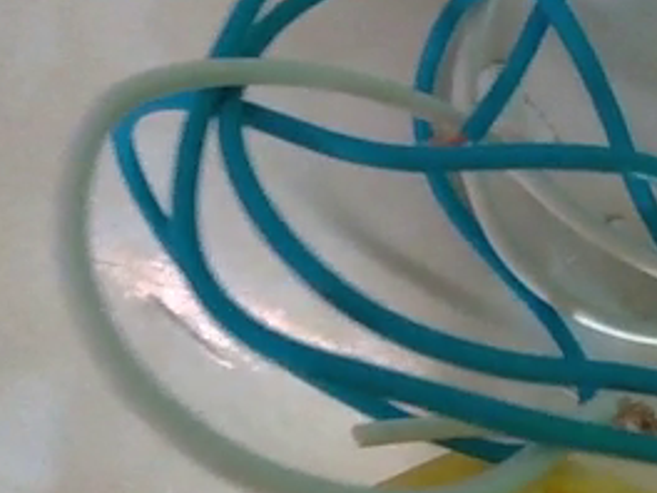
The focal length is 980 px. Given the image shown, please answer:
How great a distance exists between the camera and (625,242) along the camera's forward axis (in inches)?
3.41

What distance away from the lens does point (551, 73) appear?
0.09 meters

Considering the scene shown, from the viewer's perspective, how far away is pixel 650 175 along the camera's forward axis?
81mm

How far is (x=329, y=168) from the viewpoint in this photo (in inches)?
3.86

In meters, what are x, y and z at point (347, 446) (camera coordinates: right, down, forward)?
(0.002, 0.020, 0.104)

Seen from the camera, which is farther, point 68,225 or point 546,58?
point 68,225

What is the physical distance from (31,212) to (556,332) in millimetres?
58

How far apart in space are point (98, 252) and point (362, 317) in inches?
1.63

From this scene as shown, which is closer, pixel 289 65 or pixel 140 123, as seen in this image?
pixel 289 65

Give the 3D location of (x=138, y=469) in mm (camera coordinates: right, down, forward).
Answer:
(-20, 24, 114)

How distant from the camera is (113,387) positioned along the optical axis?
112mm

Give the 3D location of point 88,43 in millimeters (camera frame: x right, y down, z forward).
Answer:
(-25, -21, 106)

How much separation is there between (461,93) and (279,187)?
21 millimetres

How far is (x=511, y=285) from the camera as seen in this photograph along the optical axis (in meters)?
0.09

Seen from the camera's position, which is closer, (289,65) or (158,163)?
(289,65)

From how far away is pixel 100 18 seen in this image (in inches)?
4.12

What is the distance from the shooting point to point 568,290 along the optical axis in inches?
3.59

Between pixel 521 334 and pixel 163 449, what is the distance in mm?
42

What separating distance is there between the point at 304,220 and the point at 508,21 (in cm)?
2.9

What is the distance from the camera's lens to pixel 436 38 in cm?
9.0
